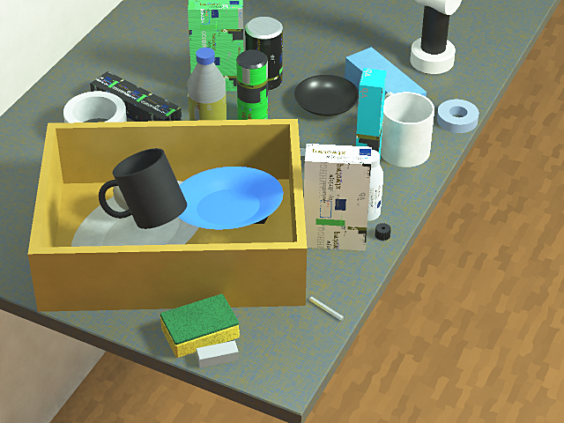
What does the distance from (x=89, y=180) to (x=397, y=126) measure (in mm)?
515

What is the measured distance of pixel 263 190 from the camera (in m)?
2.03

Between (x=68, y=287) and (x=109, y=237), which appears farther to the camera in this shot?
(x=109, y=237)

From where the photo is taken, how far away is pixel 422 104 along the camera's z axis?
221.8cm

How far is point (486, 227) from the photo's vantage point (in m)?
3.33

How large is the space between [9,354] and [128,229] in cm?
66.4

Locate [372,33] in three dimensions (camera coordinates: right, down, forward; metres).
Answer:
(0.172, -0.337, 2.503)

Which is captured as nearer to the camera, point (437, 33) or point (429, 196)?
point (429, 196)

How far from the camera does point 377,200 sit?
209.4cm

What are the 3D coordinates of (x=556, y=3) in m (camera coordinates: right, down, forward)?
(0.544, -0.411, 2.610)

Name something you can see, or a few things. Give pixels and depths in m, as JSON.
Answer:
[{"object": "block", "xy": [217, 353], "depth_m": 1.880}, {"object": "mug", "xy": [406, 129], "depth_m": 2.161}]

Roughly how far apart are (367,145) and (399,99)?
141mm

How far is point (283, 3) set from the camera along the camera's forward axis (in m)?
2.58

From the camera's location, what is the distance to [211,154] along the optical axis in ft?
7.04

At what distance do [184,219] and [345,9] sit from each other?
77.4 cm

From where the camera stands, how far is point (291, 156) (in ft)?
6.79

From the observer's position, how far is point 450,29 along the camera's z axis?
8.253 feet
